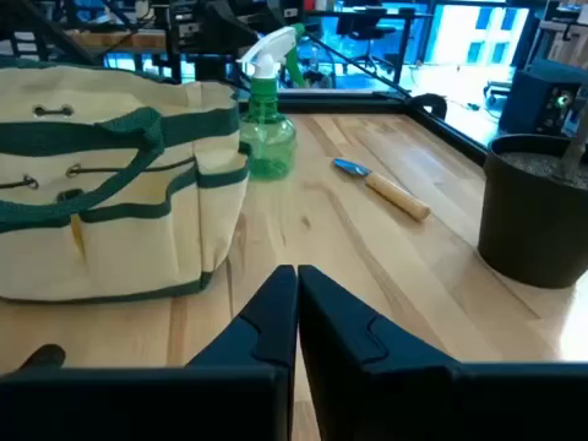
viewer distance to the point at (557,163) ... 366 millimetres
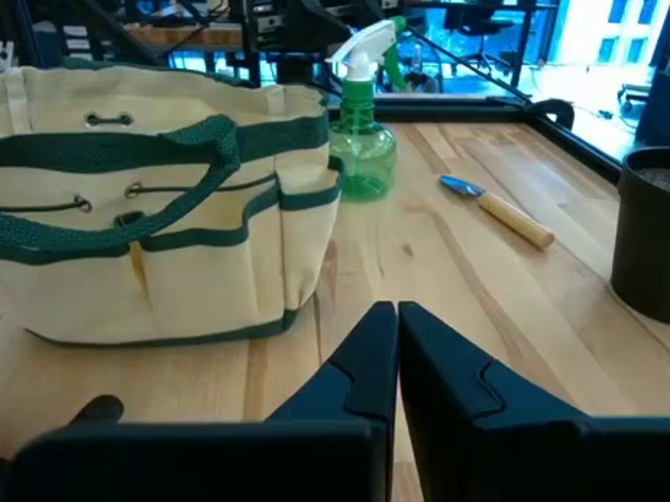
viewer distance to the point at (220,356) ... 295 millimetres
